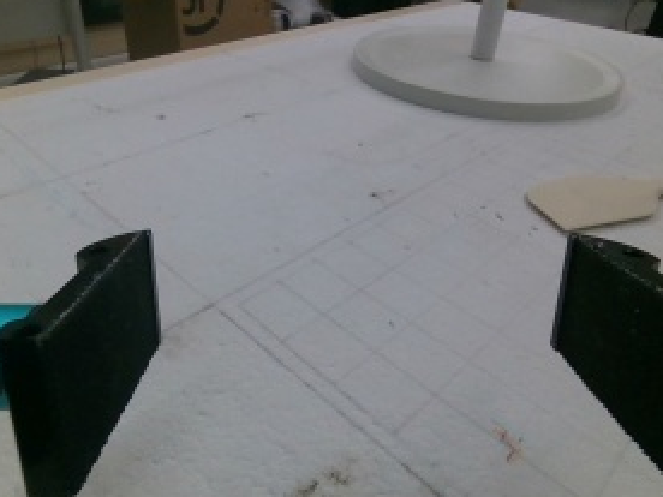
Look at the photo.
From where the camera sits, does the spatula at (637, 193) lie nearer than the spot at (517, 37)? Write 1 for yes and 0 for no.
1
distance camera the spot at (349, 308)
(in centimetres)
Looks like 19.1 cm.
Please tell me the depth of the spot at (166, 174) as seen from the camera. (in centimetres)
Roughly 26.3 cm.
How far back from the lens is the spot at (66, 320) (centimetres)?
Roughly 6.8 cm.
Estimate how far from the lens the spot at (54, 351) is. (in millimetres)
Roughly 65 mm from the viewpoint.
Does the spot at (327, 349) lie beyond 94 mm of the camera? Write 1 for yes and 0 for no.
1
